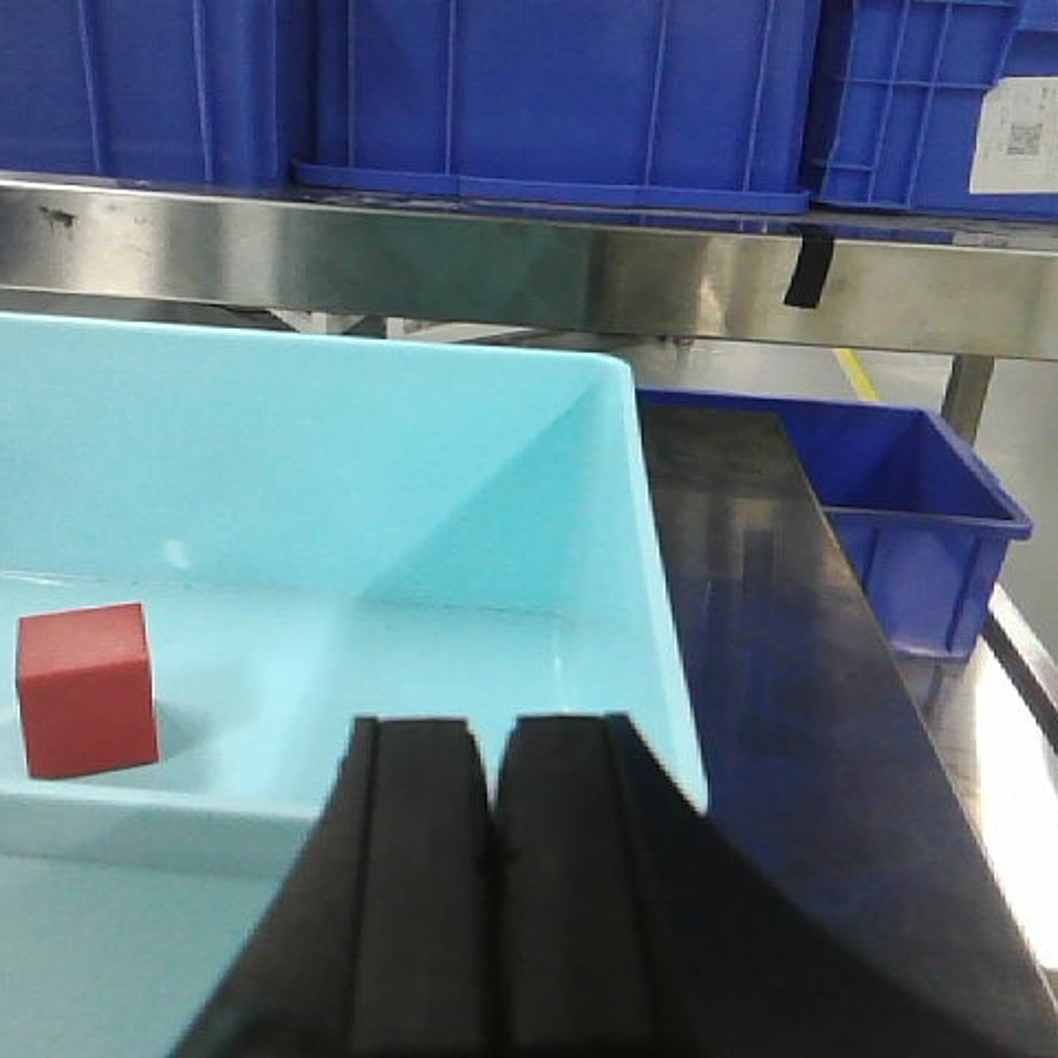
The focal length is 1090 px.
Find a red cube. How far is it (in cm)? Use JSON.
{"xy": [82, 660], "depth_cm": 29.2}
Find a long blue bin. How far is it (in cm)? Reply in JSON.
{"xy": [563, 100], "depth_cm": 72.1}
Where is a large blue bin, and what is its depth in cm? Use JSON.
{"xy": [150, 89], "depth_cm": 63.3}
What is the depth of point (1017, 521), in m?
1.097
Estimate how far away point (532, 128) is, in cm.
72.9
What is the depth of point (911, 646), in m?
1.122
